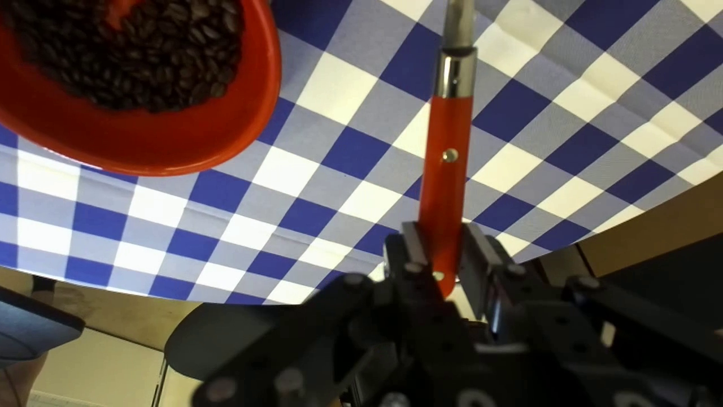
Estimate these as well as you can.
From the camera's viewpoint, the closer of the round red bowl at x=135, y=141 and the spoon at x=448, y=146 is the spoon.
Relative to the camera, pixel x=347, y=269 sits at a depth of 44.9cm.
Out of pixel x=447, y=392 and pixel x=619, y=284, closest to the camera is pixel x=447, y=392.
From where the picture was taken, pixel x=44, y=194 is about 33.9cm away.
Measured from the camera, the farther of pixel x=300, y=380 and pixel x=174, y=334 is pixel x=174, y=334.
The range from the camera to pixel x=686, y=270 is 73.2cm.
